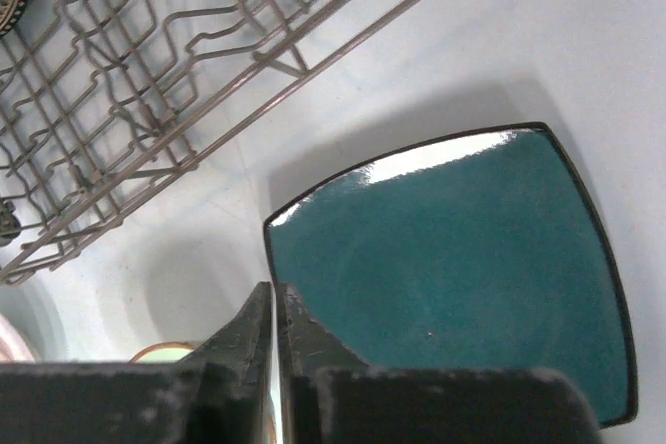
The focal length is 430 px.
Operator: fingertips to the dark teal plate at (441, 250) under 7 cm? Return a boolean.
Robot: false
